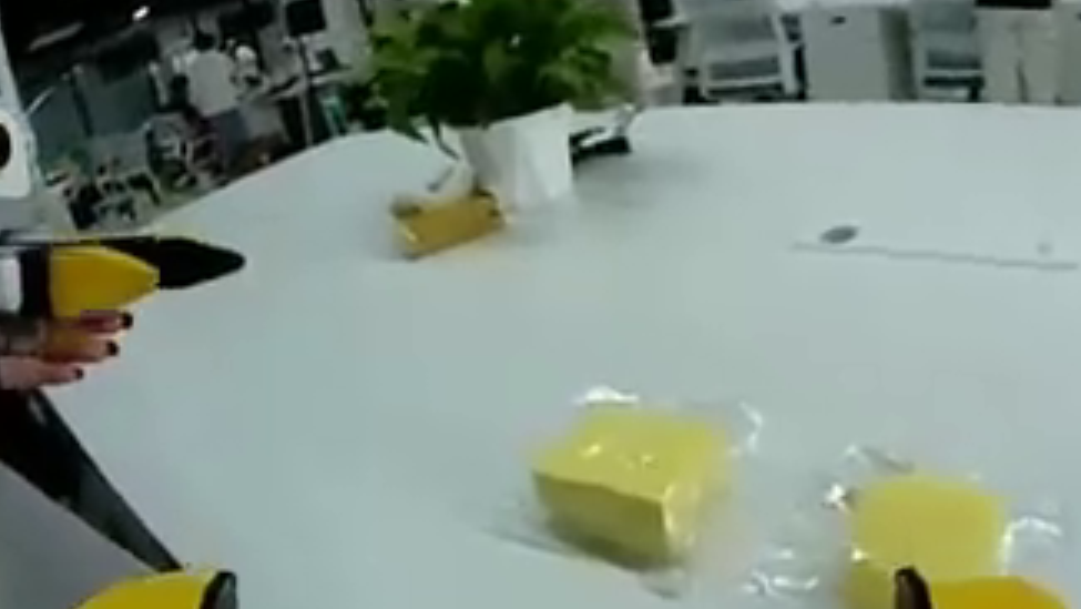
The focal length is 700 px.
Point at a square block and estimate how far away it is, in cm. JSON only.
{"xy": [626, 474], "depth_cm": 36.2}
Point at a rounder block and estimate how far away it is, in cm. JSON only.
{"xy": [926, 527], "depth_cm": 27.5}
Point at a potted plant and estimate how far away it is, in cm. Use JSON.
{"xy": [503, 58], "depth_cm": 82.6}
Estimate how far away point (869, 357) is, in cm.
47.4
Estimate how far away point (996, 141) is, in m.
0.833
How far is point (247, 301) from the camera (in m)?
0.889
